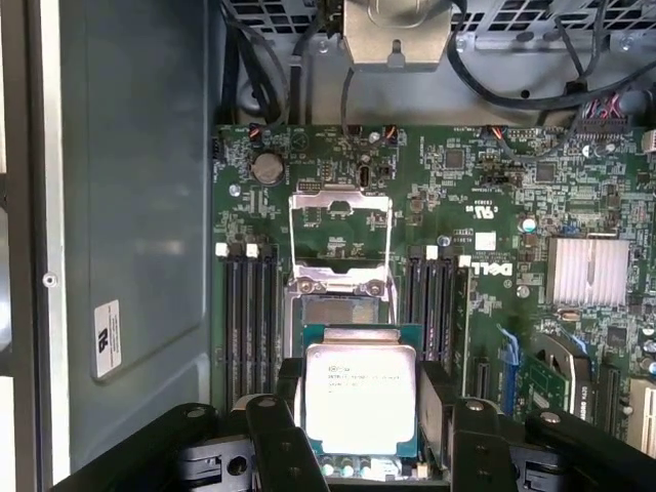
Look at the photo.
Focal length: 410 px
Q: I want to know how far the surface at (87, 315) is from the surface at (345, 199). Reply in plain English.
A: Somewhere around 0.143 meters.
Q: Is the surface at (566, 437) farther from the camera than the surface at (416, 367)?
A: no
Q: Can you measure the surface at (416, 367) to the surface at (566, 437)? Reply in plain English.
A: approx 0.060 meters
